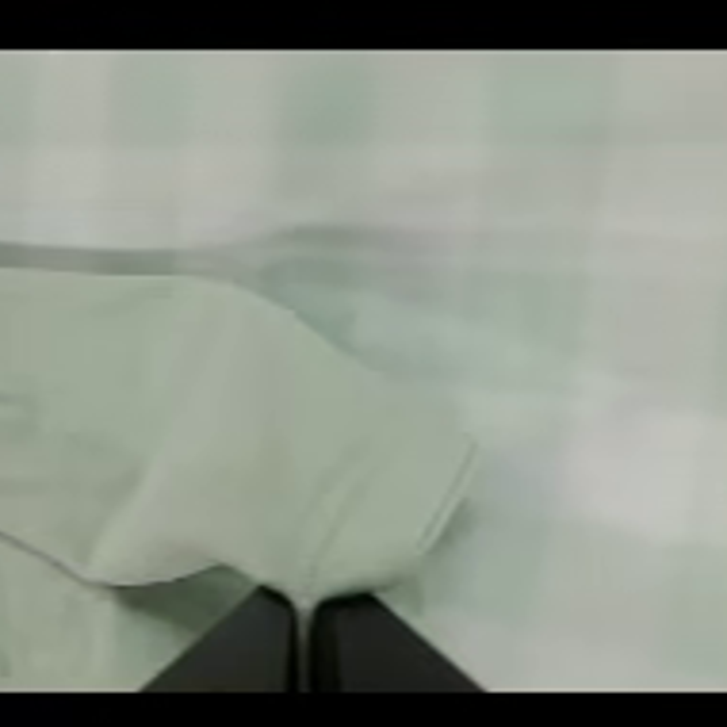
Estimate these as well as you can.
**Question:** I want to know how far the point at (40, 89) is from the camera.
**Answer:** 0.365 m

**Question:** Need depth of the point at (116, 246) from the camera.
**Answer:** 0.354 m

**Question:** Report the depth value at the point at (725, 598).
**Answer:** 0.274 m

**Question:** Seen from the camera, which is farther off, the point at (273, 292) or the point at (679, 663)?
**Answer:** The point at (273, 292)

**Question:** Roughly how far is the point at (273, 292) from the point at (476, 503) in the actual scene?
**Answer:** 0.106 m

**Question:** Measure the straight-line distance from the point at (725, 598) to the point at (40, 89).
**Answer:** 0.321 m

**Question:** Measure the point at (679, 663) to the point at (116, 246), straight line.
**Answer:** 0.257 m

